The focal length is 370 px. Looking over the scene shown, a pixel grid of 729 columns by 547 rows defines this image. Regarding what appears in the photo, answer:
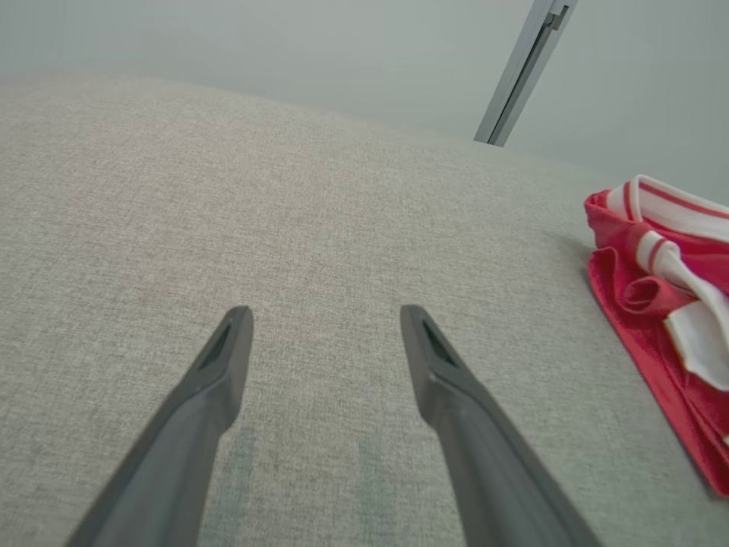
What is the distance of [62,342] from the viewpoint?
137 millimetres

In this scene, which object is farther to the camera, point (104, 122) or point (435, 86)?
point (435, 86)

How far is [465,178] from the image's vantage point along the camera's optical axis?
324mm

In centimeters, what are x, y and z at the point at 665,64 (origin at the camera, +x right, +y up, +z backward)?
(51.7, 35.9, -66.0)

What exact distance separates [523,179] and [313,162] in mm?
198

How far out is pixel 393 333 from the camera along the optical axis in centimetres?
18.0

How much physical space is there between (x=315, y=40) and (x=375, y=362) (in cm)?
63.5

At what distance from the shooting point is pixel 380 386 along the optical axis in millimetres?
159

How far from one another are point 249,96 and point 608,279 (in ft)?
1.205

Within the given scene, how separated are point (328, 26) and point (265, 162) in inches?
18.62

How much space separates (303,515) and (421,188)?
9.23 inches

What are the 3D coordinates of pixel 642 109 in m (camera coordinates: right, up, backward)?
(0.512, 0.302, -0.711)

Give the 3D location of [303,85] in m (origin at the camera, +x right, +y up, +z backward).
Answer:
(-0.111, 0.338, -0.669)

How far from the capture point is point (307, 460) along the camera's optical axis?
132 mm

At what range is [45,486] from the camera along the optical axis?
10.6 cm

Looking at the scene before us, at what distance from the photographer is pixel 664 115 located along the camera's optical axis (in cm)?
71.4

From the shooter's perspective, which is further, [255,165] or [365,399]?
[255,165]

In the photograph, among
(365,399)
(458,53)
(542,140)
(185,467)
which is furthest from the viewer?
(542,140)

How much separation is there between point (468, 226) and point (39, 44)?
82.8 cm

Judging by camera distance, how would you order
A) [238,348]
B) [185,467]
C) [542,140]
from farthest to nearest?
1. [542,140]
2. [238,348]
3. [185,467]

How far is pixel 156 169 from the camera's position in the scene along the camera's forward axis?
0.234m

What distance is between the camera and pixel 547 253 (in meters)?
0.262

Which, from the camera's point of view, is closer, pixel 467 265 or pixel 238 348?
pixel 238 348
